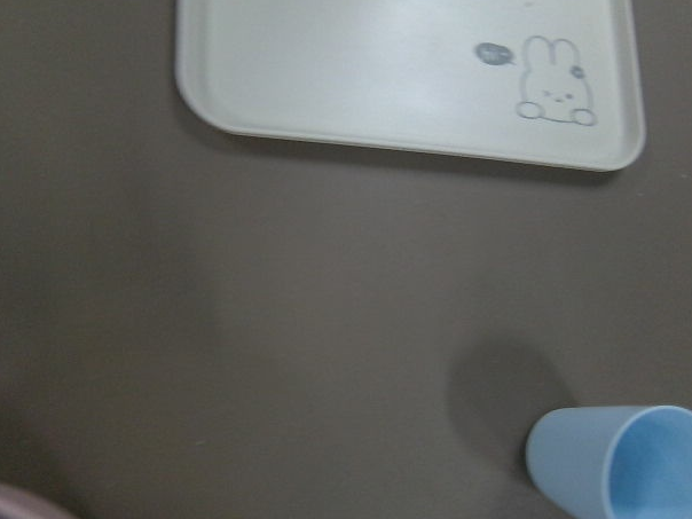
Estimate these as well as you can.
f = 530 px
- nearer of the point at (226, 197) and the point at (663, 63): The point at (226, 197).
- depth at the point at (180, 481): 27.8 cm.
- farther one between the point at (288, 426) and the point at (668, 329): The point at (668, 329).
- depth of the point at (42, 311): 27.6 cm.
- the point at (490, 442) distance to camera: 31.9 cm.
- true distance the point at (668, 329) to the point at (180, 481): 32.3 cm.
